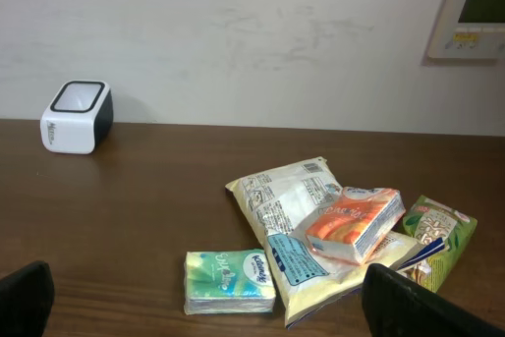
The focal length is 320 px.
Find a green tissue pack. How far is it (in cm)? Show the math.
Location: (229, 282)
Endpoints: (184, 282), (271, 280)
Span in the image = √((271 - 184)² + (282 - 280)²) = 87 px
Physical span ≈ 7.2 cm
Depth = focal length × physical span / span in the image = 320 × 7.2 / 87 = 26.5 cm
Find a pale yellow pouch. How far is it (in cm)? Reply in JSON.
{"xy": [293, 214], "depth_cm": 32.2}
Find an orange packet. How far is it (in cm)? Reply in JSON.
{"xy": [354, 222], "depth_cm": 25.9}
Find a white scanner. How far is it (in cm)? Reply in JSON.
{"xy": [77, 116], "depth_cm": 50.2}
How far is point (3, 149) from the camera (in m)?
0.54
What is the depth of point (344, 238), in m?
0.25
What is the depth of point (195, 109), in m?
0.62
